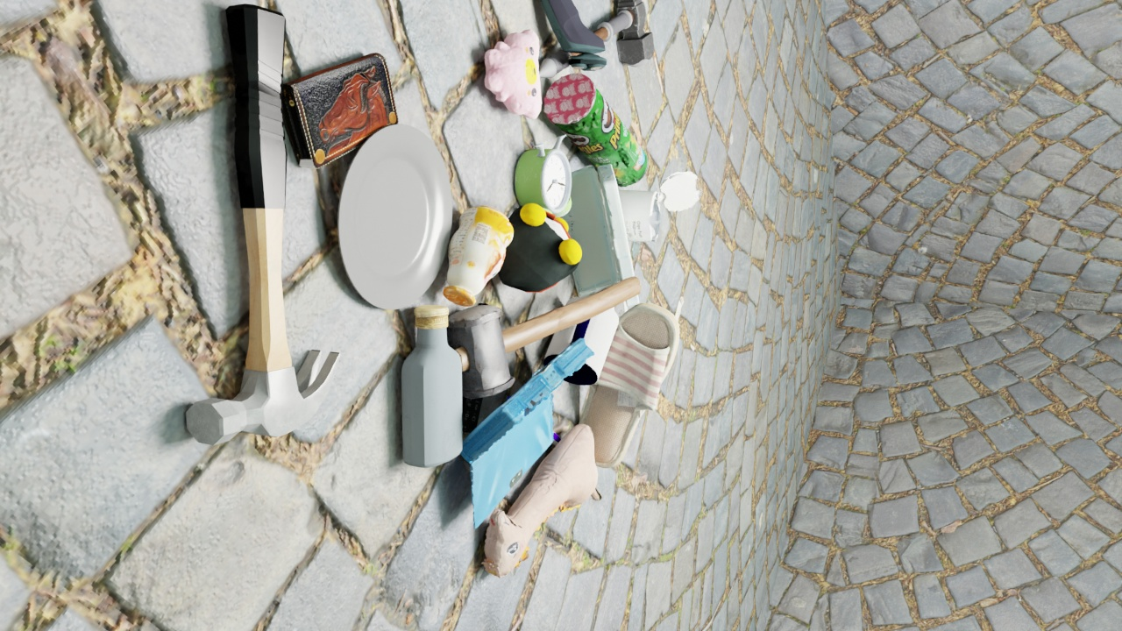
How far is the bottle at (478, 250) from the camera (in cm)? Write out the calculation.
Edges: (493, 208), (456, 305)
Real size across the line of sight ~ 11.2 cm
Apparent size = sqrt((493 - 456)**2 + (305 - 208)**2) = 104 px
Focal length ~ 800 px
Distance from the camera = focal length * real size / apparent size = 800 * 11.2 / 104 = 86.2 cm
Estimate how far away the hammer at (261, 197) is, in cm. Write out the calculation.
Edges: (272, 11), (227, 441)
Real size across the line of sight ~ 33.9 cm
Apparent size = sqrt((272 - 227)**2 + (441 - 11)**2) = 432 px
Distance from the camera = focal length * real size / apparent size = 800 * 33.9 / 432 = 62.8 cm
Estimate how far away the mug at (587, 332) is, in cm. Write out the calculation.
Edges: (606, 310), (580, 385)
Real size across the line of sight ~ 10.9 cm
Apparent size = sqrt((606 - 580)**2 + (385 - 310)**2) = 79 px
Distance from the camera = focal length * real size / apparent size = 800 * 10.9 / 79 = 110.4 cm
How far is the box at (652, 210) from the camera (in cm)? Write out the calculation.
Edges: (623, 218), (700, 192)
Real size across the line of sight ~ 11.9 cm
Apparent size = sqrt((700 - 623)**2 + (218 - 192)**2) = 81 px
Distance from the camera = focal length * real size / apparent size = 800 * 11.9 / 81 = 117.5 cm
